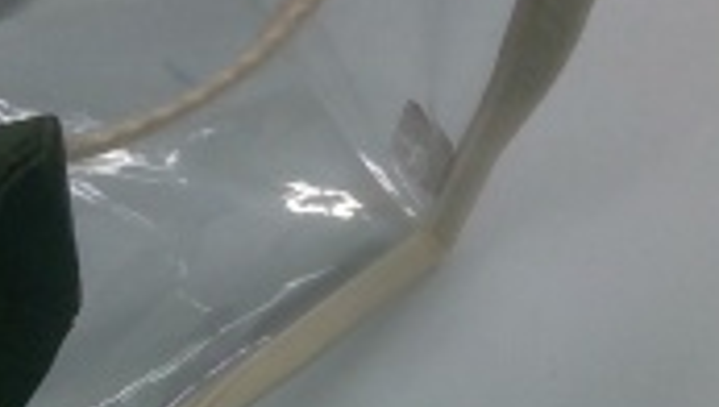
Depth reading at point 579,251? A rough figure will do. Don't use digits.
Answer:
Twenty-nine centimetres.
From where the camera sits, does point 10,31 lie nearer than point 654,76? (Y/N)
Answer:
Y.
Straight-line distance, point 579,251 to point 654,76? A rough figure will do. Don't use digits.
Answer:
Eight centimetres.
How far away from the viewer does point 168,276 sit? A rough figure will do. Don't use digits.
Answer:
Twenty-five centimetres.
